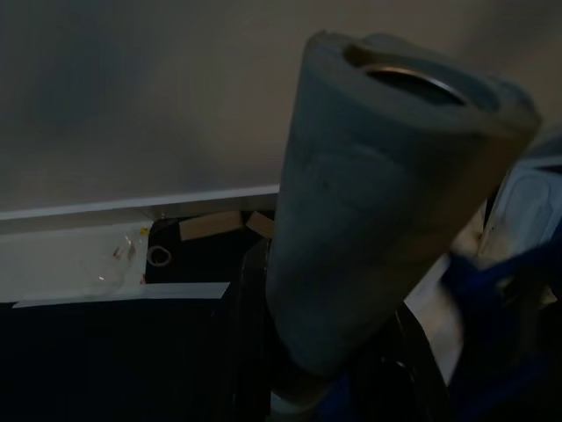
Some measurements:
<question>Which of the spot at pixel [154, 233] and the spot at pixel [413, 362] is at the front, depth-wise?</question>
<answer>the spot at pixel [413, 362]</answer>
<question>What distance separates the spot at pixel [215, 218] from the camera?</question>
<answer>0.652m</answer>
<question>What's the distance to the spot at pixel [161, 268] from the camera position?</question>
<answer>0.636m</answer>
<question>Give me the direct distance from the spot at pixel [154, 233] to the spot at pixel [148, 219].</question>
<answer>0.029m</answer>
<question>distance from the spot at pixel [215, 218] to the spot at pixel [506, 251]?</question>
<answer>0.497m</answer>
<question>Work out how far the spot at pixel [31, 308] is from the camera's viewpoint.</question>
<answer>0.637m</answer>
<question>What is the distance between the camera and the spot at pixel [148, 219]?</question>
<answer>0.660m</answer>
